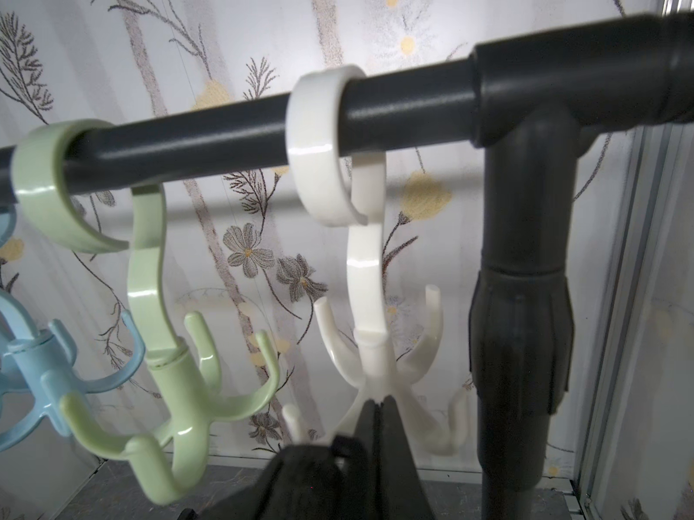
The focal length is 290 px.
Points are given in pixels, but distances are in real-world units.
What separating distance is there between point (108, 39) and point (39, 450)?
2.972 feet

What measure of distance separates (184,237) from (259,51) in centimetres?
33.1

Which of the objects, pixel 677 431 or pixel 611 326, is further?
pixel 611 326

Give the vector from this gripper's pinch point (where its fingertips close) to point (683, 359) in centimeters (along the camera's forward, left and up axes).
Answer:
(21.8, -39.2, -6.3)

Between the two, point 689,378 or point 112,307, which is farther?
point 112,307

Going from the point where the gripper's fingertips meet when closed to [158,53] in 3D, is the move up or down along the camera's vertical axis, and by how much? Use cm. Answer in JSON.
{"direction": "up", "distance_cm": 32.8}

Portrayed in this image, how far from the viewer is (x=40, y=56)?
0.485m

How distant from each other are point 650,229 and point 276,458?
1.605 feet

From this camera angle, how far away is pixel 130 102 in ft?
1.595

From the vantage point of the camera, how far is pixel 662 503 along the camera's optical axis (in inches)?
14.61

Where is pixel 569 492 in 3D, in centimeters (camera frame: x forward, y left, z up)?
(54.2, -43.7, -42.5)

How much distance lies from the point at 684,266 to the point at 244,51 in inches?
24.06

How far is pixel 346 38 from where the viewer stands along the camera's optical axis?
381 mm

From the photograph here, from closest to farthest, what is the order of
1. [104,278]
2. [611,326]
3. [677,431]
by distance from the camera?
1. [677,431]
2. [611,326]
3. [104,278]

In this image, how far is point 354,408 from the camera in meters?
0.128

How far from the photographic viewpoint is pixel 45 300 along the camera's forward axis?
2.355 ft

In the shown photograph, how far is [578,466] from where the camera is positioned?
20.98 inches

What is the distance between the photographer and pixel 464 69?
85 mm

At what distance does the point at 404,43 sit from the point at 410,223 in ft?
0.750

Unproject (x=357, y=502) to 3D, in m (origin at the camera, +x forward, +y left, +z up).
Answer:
(0.060, -0.003, -0.046)

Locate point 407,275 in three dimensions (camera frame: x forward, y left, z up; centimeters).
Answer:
(50.3, -10.8, -2.5)

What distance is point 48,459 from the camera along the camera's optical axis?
2.690 ft

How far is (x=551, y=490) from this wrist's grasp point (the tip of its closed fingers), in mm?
714

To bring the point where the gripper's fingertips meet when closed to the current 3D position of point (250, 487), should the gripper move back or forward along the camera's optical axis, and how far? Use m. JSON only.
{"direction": "back", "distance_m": 0.037}

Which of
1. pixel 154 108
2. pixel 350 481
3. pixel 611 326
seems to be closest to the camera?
pixel 350 481

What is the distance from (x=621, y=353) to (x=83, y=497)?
119.7 cm

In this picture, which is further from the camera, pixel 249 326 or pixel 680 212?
pixel 249 326
